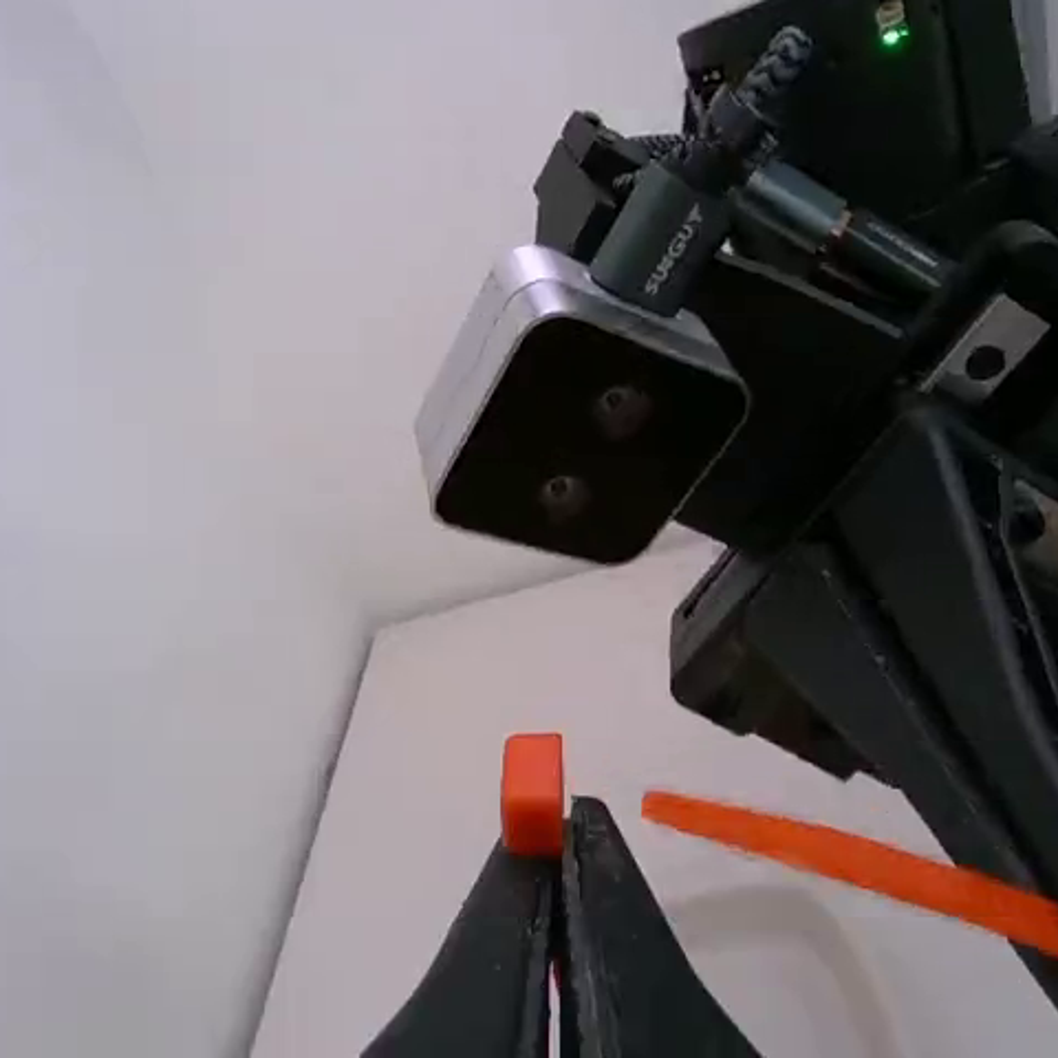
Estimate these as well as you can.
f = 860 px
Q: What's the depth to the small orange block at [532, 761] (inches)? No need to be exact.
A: The depth is 3 inches.
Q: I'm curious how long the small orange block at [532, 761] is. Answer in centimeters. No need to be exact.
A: I'd guess 1 centimeter.
